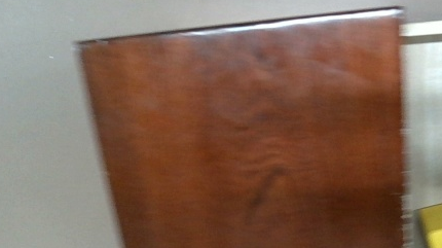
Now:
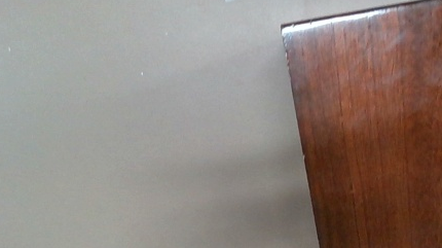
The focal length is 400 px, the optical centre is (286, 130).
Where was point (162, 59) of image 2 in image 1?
[69, 45]
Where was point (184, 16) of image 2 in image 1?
[87, 5]
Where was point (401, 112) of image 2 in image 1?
[193, 142]
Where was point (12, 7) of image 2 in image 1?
out of view
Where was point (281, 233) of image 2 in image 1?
hidden
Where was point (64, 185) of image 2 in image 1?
out of view
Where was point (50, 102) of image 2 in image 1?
out of view
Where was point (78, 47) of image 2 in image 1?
out of view
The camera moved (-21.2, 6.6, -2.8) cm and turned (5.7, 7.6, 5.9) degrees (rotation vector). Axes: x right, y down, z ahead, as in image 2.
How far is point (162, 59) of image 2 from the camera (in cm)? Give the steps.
Match in image 1: (69, 45)
Lens distortion: small
Corrected for the turn = (69, 45) rotated by (-5.7, -7.6, -5.9) degrees = (-8, 107)
Disparity in x = -8 - 162 = -170 px
Pixels from centre = -8 - 286 = -294 px
Depth = (focal length × move right - pixels from centre × move ahead) / disparity = (400 × (-21.2) - (-294) × (-2.8)) / (-170) = (-8480 - 823.2) / (-170) = -9303.2 / (-170) = 54.7 cm
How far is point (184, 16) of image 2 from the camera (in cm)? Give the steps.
Match in image 1: (87, 5)
Lens distortion: small
Corrected for the turn = (87, 5) rotated by (-5.7, -7.6, -5.9) degrees = (11, 64)
Disparity in x = 11 - 184 = -173 px
Pixels from centre = 11 - 286 = -275 px
Depth = (focal length × move right - pixels from centre × move ahead) / disparity = (400 × (-21.2) - (-275) × (-2.8)) / (-173) = (-8480 - 770) / (-173) = -9250 / (-173) = 53.5 cm
